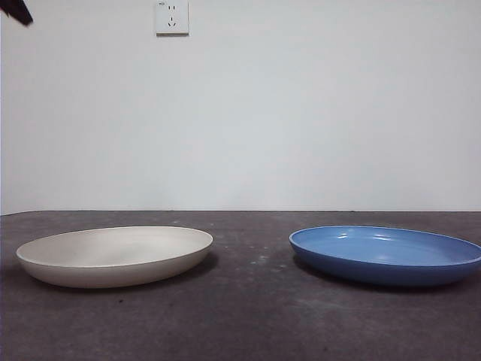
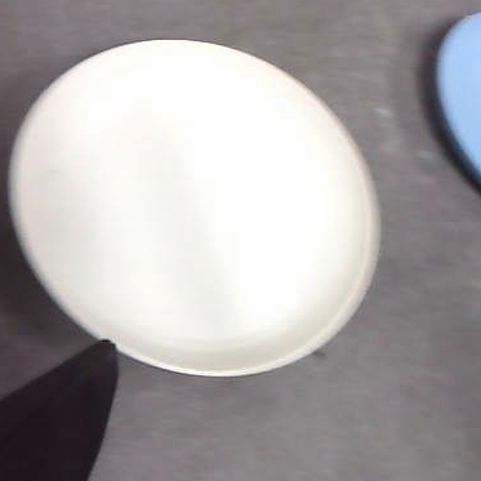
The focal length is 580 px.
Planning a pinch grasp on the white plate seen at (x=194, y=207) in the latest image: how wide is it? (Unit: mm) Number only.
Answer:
208
